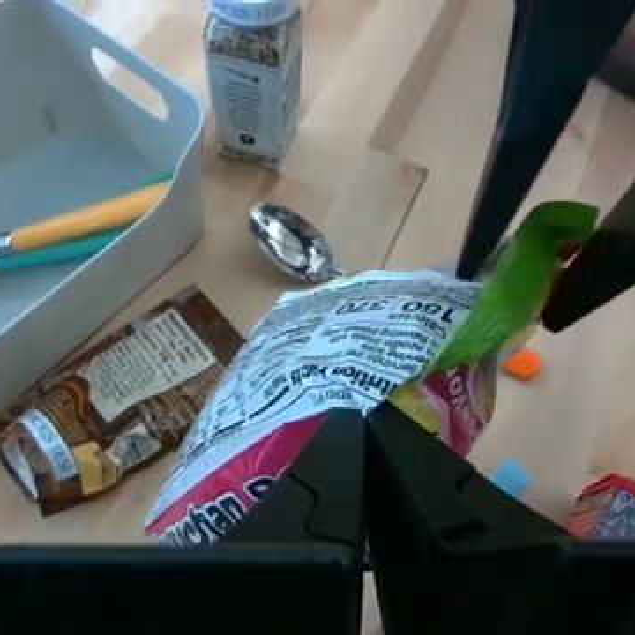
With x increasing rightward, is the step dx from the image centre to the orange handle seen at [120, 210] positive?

no

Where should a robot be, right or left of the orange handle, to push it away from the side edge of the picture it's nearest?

left

